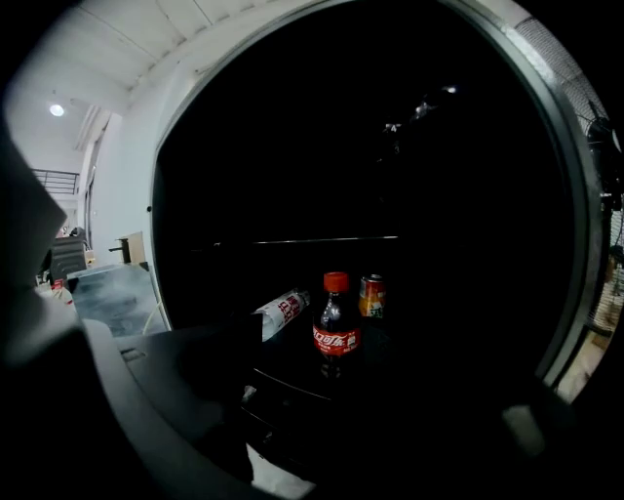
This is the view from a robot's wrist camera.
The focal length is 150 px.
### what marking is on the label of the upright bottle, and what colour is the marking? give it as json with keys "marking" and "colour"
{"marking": "chinese characters", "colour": "white"}

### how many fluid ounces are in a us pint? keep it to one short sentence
there are 16 us fluid ounces in a us pint.

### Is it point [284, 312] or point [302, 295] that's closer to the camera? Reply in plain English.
In the comparison between point [284, 312] and point [302, 295], the closer to the camera is point [284, 312].

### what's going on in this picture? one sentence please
a fisheye view shows a few drinks on a dark surface in front of a big black panel or opening, with part of a bright white room visible off to the left.

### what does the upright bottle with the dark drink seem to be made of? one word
plastic

